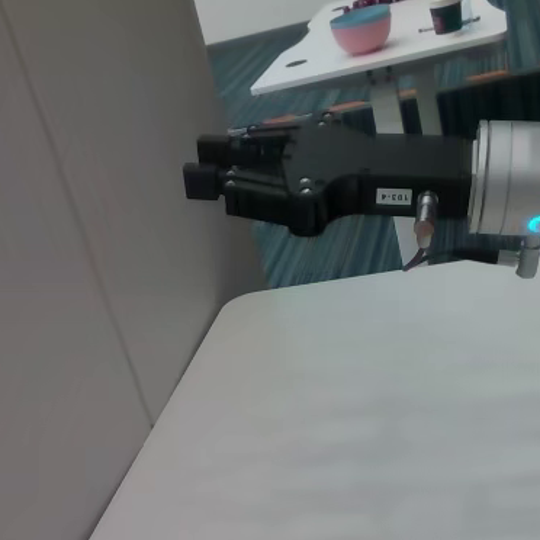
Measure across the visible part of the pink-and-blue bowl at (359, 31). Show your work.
True span ≈ 11.3 cm
Opposite edges: (334, 37), (389, 25)
Span in the image = √((389 − 334)² + (37 − 25)²) = 56 px
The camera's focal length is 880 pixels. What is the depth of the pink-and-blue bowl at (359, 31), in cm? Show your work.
Distance from the camera = focal length × true span / span in the image = 880 × 11.3 / 56 = 177.6 cm
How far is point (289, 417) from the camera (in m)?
0.626
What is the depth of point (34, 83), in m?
0.570
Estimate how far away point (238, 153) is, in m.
0.427
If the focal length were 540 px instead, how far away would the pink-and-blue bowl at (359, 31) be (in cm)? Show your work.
Distance from the camera = focal length × true span / span in the image = 540 × 11.3 / 56 = 109.0 cm
